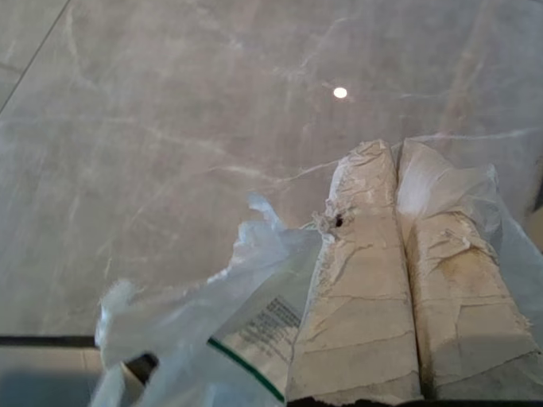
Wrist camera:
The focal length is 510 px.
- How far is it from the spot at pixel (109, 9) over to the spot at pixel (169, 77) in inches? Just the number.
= 6.9
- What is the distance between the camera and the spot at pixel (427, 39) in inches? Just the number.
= 31.8
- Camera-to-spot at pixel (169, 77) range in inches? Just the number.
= 33.6
